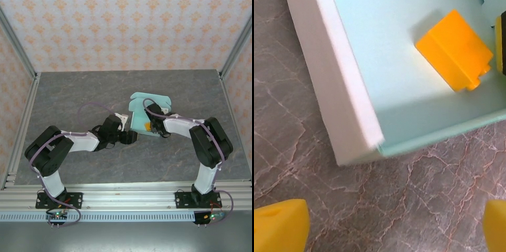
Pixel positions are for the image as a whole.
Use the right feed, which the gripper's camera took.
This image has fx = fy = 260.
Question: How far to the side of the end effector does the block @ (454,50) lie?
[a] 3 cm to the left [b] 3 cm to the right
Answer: b

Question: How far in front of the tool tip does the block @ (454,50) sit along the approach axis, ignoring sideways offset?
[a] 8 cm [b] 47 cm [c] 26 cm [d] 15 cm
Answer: a

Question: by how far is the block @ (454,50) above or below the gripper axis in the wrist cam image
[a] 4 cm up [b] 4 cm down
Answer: a

